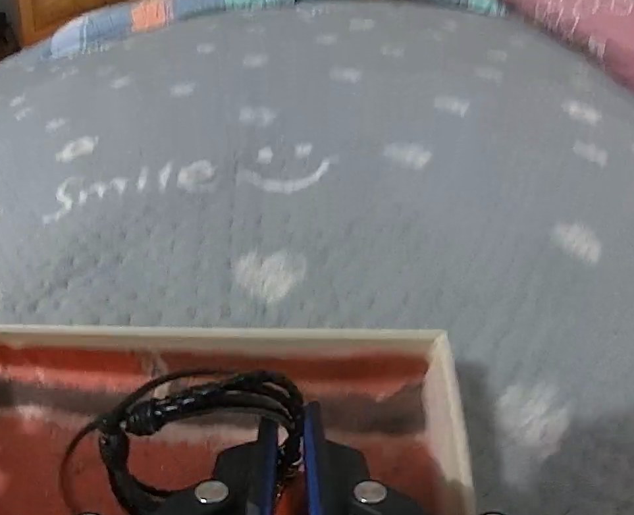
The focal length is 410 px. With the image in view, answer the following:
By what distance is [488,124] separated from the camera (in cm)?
36.0

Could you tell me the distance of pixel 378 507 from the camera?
0.065 meters

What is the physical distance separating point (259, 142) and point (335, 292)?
0.181m

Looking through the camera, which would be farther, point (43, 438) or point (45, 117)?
point (45, 117)

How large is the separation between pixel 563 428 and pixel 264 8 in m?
1.042

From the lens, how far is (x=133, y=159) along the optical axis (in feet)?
1.091

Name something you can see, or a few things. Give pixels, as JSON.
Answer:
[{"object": "braided black cord bracelet", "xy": [214, 393]}]

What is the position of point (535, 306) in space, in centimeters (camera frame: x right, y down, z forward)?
(12.1, 2.3, 19.9)

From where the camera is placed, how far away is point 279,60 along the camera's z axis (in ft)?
1.719

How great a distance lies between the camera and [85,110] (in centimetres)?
45.9

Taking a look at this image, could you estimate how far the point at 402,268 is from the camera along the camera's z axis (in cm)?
22.3

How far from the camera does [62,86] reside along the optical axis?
0.588 m

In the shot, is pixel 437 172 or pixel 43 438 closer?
pixel 43 438

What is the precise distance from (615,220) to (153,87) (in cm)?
54.2

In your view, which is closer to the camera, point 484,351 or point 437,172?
point 484,351

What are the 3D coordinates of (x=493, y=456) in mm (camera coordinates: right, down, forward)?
(76, 81, 144)

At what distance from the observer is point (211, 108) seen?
401 millimetres

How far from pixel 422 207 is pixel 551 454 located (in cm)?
17.2
